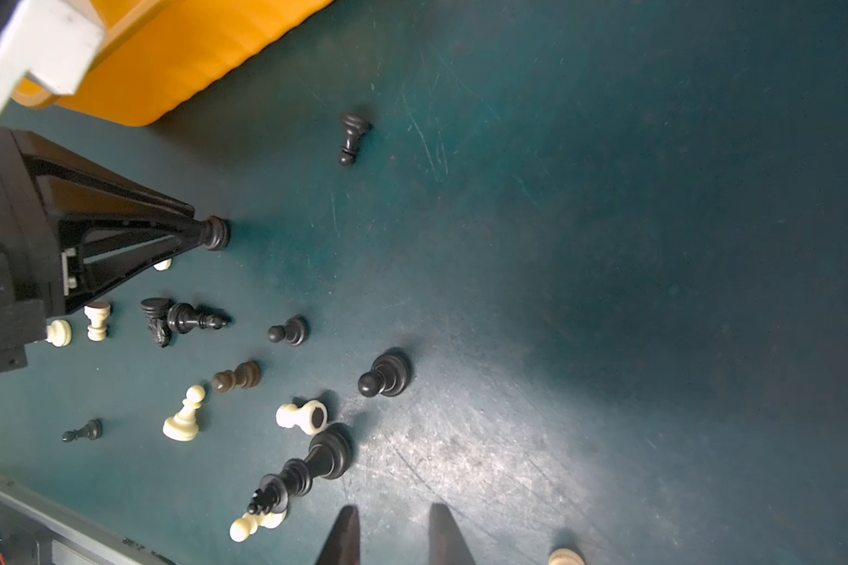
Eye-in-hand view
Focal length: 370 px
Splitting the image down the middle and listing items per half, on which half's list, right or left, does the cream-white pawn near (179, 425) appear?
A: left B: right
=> A
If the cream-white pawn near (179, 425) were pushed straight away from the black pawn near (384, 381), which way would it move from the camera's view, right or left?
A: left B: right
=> A
